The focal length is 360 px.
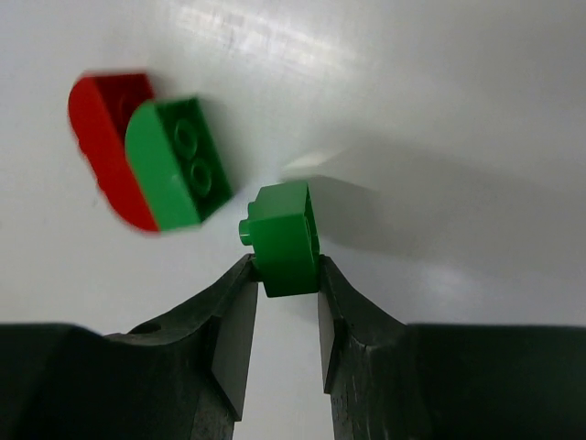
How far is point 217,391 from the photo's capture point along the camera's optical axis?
0.244 feet

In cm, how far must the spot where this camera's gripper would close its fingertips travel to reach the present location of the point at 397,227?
4.8

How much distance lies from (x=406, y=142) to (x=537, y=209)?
5.6cm

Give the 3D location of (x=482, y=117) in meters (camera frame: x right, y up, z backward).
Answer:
(0.064, 0.035, -0.126)

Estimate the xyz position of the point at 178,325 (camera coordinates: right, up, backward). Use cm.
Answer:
(-2.6, -2.3, -7.6)

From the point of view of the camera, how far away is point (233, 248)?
0.173 meters

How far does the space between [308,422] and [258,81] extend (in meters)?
0.189

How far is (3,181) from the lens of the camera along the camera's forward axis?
19.1cm

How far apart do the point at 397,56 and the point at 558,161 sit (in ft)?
0.224

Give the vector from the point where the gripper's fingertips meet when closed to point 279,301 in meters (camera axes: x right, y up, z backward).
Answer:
(-0.005, -0.023, -0.031)

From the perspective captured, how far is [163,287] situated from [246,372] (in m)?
0.100

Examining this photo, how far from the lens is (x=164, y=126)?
12.4 cm

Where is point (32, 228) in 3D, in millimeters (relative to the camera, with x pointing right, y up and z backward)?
(-151, -6, -200)

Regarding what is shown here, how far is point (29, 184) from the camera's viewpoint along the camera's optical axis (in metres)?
0.187

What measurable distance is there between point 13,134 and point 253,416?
8.06 inches

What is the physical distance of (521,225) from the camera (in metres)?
0.138

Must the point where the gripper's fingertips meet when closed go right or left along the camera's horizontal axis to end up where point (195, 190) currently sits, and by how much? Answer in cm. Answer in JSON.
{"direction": "left", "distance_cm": 3.4}

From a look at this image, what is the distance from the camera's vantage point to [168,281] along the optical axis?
19.2 centimetres

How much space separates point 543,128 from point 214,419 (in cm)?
13.5

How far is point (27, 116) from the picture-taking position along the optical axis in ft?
0.559

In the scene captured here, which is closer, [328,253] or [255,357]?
[328,253]

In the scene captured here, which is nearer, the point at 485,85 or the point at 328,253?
the point at 485,85

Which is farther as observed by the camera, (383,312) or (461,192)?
(461,192)

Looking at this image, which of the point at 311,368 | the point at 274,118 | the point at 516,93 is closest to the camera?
the point at 516,93

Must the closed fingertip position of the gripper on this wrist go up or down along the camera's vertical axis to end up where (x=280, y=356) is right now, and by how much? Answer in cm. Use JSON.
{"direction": "down", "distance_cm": 5.6}

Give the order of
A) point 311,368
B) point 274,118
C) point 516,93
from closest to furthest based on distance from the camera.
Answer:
point 516,93, point 274,118, point 311,368

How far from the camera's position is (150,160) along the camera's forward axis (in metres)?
0.128
